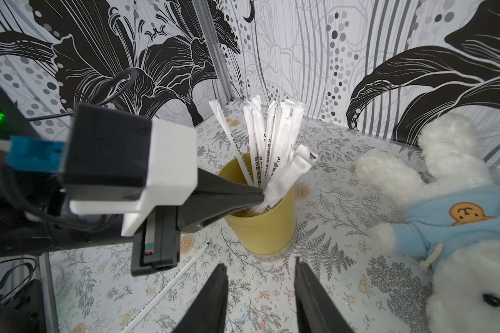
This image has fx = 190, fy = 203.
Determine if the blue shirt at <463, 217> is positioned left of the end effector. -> no
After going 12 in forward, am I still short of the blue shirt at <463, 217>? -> no
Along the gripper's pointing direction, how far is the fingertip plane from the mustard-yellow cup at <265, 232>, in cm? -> 12.6 cm
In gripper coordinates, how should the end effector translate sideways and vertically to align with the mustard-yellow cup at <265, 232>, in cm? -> right by 0.3 cm; down by 10.0 cm
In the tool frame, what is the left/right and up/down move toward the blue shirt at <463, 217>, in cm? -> right by 25.5 cm; down by 7.2 cm
